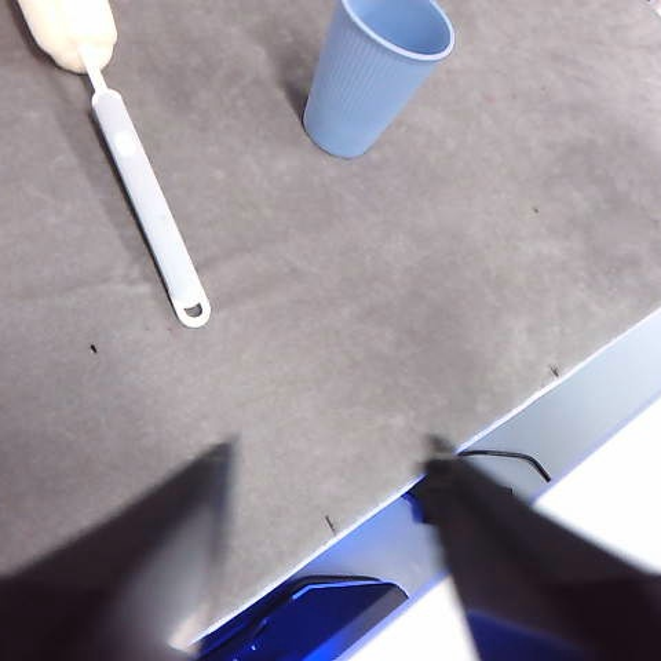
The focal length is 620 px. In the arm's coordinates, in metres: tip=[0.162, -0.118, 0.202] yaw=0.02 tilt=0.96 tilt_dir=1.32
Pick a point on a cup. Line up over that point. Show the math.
Cup: at (384, 44)
Where the gripper would land: (177, 604)
Offset right in the image: about 0.072 m
Offset up in the image: about 0.307 m
Image right, in the arm's axes = (cos(yaw), sin(yaw)) = (cos(0.02), sin(0.02)) = (1.000, 0.020)
Image up, in the arm's axes = (-sin(yaw), cos(yaw)) = (-0.020, 1.000)
Move = offset right * image right + offset up * image up = 0.072 * (1.000, 0.020) + 0.307 * (-0.020, 1.000) = (0.066, 0.308) m
Target = tip + move = (0.162, -0.118) + (0.066, 0.308) = (0.228, 0.190) m
Distance to move = sqrt(0.066^2 + 0.308^2) = 0.315 m
Lined up already (within 0.02 m)? 0.315 >= 0.02, so no
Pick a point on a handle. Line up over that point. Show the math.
Handle: at (176, 269)
Where the gripper would land: (177, 604)
Offset right in the image: about -0.024 m
Offset up in the image: about 0.177 m
Image right, in the arm's axes = (cos(yaw), sin(yaw)) = (cos(0.02), sin(0.02)) = (1.000, 0.020)
Image up, in the arm's axes = (-sin(yaw), cos(yaw)) = (-0.020, 1.000)
Move = offset right * image right + offset up * image up = -0.024 * (1.000, 0.020) + 0.177 * (-0.020, 1.000) = (-0.028, 0.177) m
Target = tip + move = (0.162, -0.118) + (-0.028, 0.177) = (0.134, 0.059) m
Distance to move = sqrt((-0.028)^2 + 0.177^2) = 0.179 m
Lined up already (within 0.02 m)? 0.179 >= 0.02, so no
